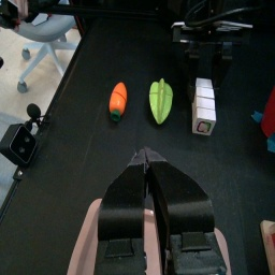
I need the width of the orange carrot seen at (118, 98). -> 3.3 centimetres
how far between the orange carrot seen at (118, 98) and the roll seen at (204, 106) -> 16.9 centimetres
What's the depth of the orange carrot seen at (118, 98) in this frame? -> 34.7 centimetres
